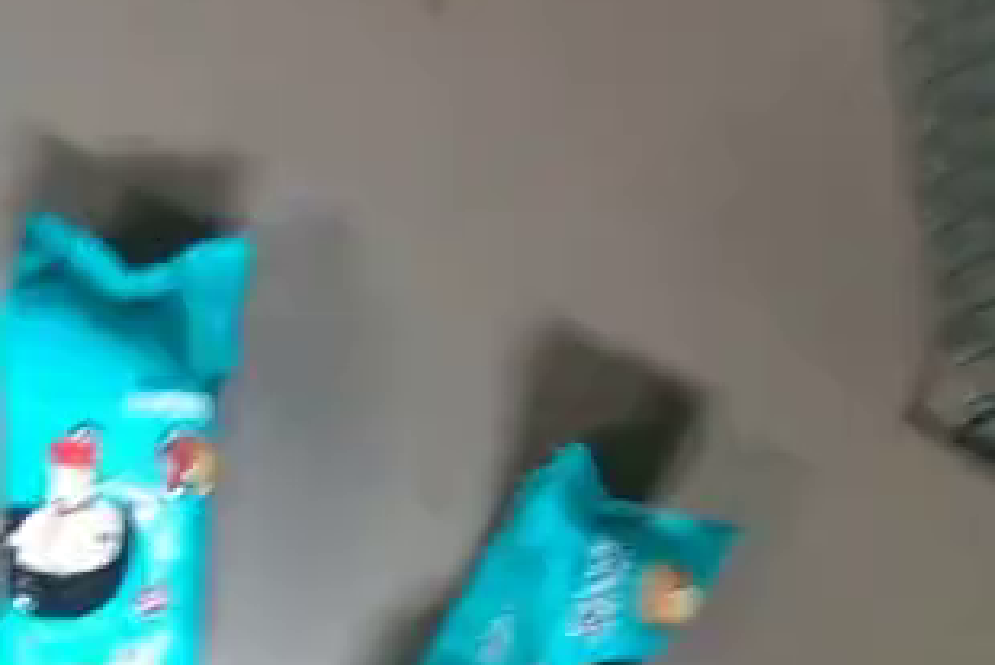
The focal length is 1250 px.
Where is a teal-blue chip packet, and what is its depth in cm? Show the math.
Location: (113, 351)
Edges: (5, 482), (209, 505)
Span in the image = sqrt((209 - 5)^2 + (505 - 482)^2) = 205 px
Actual span ≈ 4.4 cm
Depth = focal length * actual span / span in the image = 1250 * 4.4 / 205 = 26.8 cm
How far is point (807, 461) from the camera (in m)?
0.339
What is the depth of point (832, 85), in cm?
31.0
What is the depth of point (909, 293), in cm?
33.0
